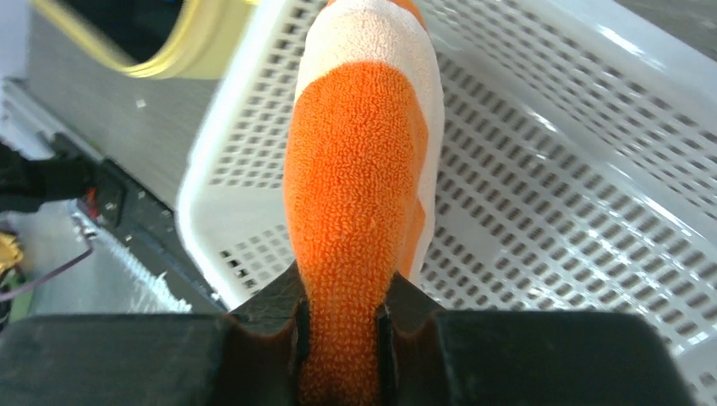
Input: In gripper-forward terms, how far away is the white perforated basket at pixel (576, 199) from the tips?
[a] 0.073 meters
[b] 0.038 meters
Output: a
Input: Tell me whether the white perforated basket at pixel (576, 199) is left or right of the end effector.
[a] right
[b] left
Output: a
